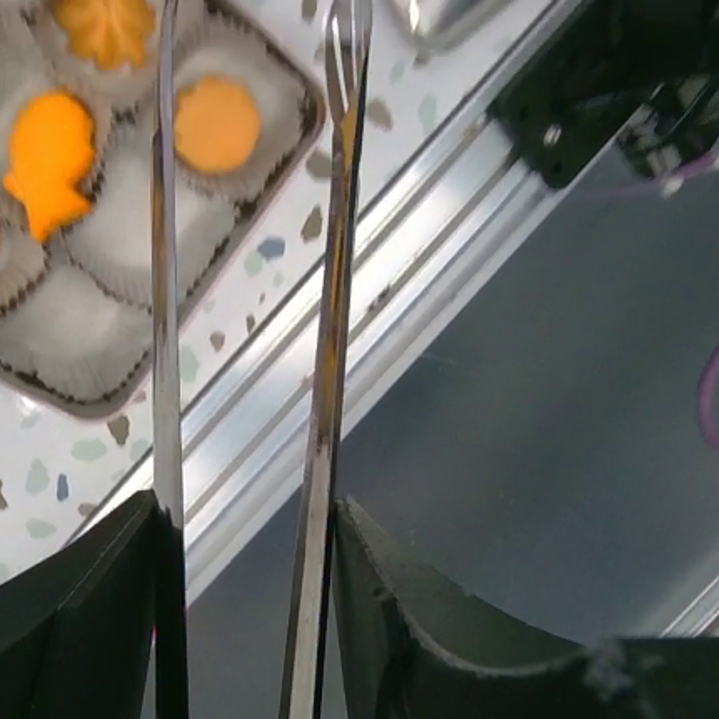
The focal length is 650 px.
Robot gripper fingers open to 5 cm: is the orange cookie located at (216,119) too wide to fit between them? No
answer left or right: which way must the orange cookie move to be horizontally centred in the image? Right
